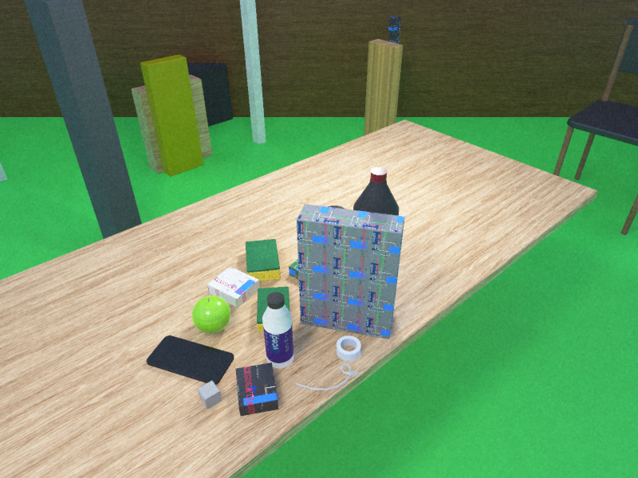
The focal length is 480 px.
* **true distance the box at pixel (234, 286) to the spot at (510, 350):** 1138 mm.
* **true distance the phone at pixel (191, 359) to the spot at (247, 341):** 114 mm.
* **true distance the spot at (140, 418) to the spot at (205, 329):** 196 mm.
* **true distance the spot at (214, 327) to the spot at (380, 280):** 337 mm.
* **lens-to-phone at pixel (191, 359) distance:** 911 mm.
